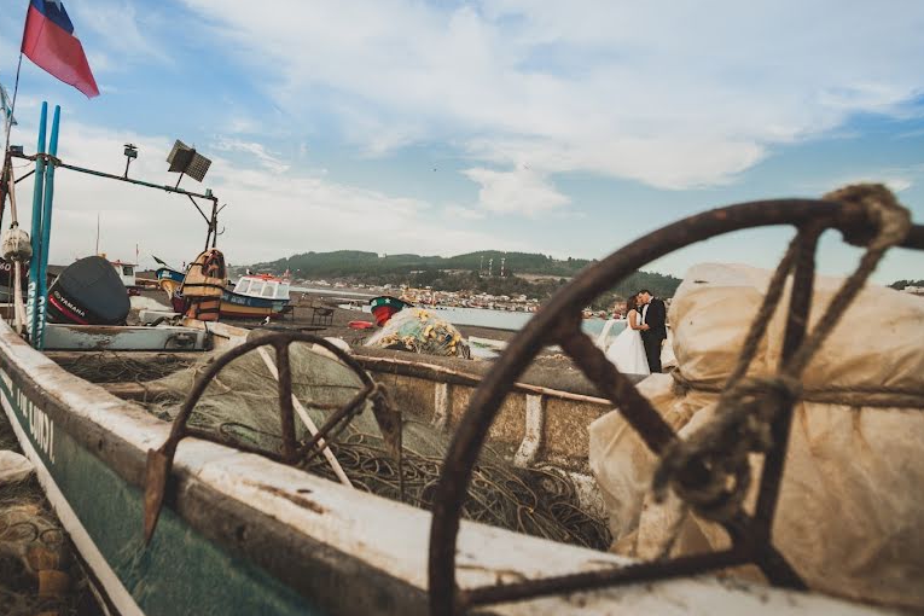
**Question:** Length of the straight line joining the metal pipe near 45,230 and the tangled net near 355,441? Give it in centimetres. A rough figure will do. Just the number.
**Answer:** 249

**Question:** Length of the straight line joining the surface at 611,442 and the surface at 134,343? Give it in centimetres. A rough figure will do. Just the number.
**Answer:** 310

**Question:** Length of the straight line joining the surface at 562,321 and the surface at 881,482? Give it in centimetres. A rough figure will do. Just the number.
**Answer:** 68

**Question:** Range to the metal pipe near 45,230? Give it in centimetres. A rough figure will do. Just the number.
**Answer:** 354

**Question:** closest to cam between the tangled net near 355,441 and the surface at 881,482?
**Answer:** surface at 881,482

